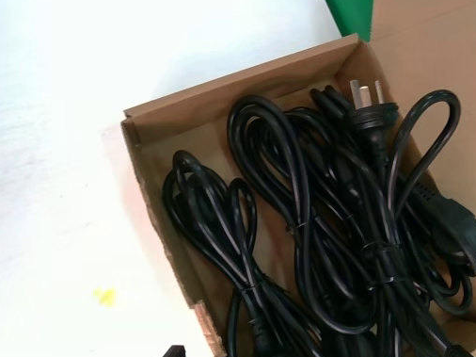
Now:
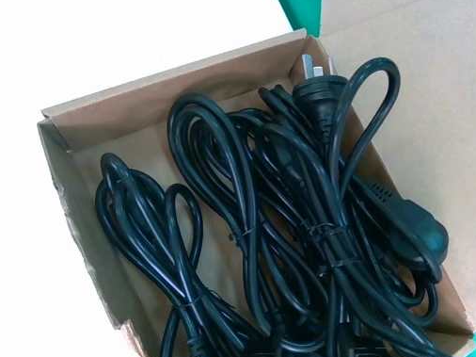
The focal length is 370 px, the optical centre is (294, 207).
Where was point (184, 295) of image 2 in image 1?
[247, 280]
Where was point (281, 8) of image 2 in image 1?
[329, 9]
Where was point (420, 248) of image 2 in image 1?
[461, 244]
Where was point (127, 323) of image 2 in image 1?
[200, 303]
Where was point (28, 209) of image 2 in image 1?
[104, 198]
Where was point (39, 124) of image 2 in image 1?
[123, 123]
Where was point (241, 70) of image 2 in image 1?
[295, 72]
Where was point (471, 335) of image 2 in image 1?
out of view
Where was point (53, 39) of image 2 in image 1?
[121, 39]
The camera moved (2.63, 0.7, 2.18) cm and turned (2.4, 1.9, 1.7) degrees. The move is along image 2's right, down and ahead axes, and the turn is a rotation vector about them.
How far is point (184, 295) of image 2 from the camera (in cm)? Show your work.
Match in image 1: (247, 280)
Lens distortion: small
With the camera's turn undone = (247, 280) rotated by (-2.4, -1.9, -1.7) degrees = (236, 298)
Shift in x = 236 - 184 = 52 px
Pixels from centre = 236 - 294 = -58 px
Depth = (focal length · move right - pixels from centre · move ahead) / shift = (370 · 2.63 - (-58) · 2.18) / 52 = (973.1 - (-126.44)) / 52 = 1099.54 / 52 = 21.1 cm
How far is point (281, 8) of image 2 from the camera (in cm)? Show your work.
Match in image 1: (329, 9)
Lens distortion: small
With the camera's turn undone = (329, 9) rotated by (-2.4, -1.9, -1.7) degrees = (311, 28)
Shift in x = 311 - 281 = 30 px
Pixels from centre = 311 - 294 = 17 px
Depth = (focal length · move right - pixels from centre · move ahead) / shift = (370 · 2.63 - 17 · 2.18) / 30 = (973.1 - 37.06) / 30 = 936.04 / 30 = 31.2 cm
